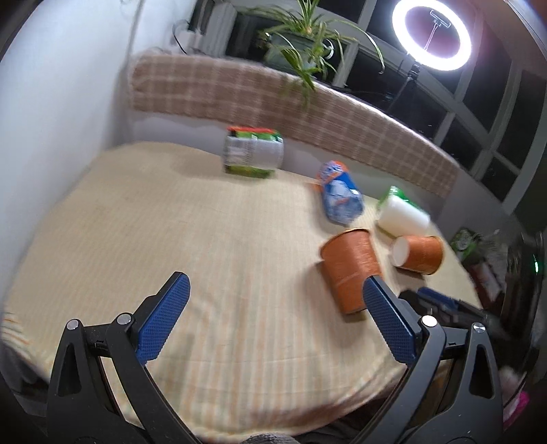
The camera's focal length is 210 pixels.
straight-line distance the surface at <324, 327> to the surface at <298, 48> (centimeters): 56.7
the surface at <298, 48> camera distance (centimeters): 39.3
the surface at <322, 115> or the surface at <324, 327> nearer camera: surface at <324, 327>
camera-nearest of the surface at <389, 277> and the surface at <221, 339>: surface at <221, 339>
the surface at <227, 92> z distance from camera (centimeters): 36.5
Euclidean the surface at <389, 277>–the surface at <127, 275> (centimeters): 35.9
